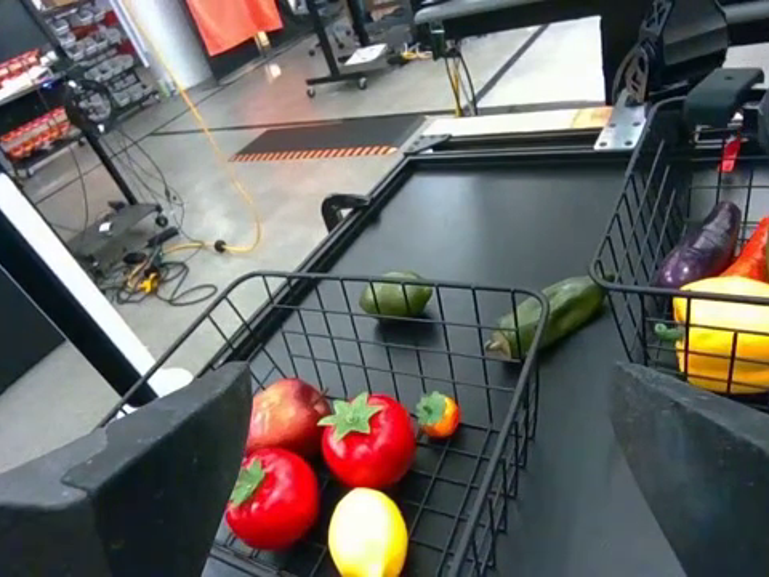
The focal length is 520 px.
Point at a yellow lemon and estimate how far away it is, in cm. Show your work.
Position in the image: (367, 529)
Endpoints: (327, 532), (407, 532)
Apparent size = 407 - 327 = 80 px
Real size ≈ 5.2 cm
Distance = focal length * real size / apparent size = 520 * 5.2 / 80 = 33.8 cm
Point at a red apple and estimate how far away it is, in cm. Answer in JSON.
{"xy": [284, 412], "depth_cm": 40.9}
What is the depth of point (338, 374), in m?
0.519
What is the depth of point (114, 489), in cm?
6.1
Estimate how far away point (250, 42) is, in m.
5.967
